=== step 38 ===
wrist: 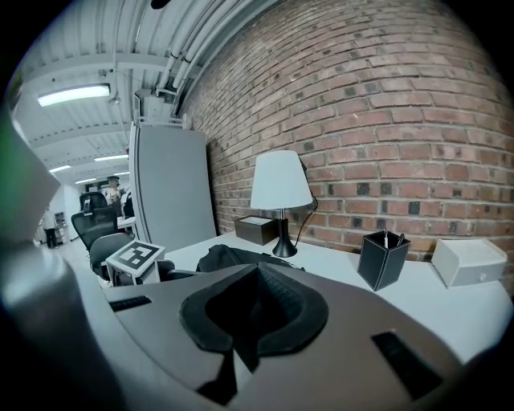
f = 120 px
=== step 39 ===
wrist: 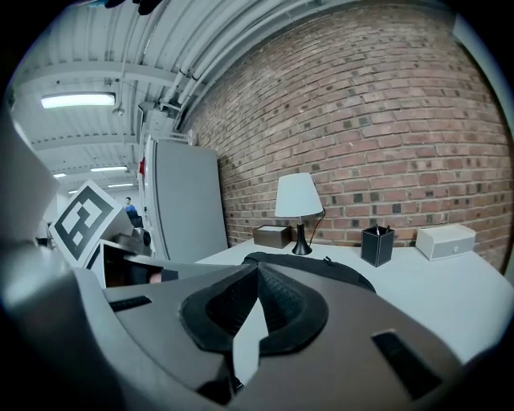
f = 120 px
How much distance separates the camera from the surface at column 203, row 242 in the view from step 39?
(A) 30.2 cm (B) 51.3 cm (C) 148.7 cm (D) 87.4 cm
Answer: (D)
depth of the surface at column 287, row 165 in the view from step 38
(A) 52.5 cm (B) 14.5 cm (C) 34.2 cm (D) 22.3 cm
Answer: (C)
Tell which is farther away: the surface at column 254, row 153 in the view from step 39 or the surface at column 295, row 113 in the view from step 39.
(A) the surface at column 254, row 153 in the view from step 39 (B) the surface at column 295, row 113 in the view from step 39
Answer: (A)
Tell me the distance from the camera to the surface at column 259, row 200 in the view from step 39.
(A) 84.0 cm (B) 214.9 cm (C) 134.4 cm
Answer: (A)
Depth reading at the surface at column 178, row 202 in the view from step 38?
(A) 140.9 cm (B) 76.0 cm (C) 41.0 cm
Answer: (B)
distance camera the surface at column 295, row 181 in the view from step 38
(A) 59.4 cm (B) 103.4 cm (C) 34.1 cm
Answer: (C)
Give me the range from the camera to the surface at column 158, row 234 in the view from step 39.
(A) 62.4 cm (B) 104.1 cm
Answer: (A)
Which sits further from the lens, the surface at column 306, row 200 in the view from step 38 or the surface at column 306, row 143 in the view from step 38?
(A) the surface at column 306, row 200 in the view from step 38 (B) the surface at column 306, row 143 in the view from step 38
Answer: (B)
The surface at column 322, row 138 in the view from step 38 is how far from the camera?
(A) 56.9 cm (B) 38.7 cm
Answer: (B)
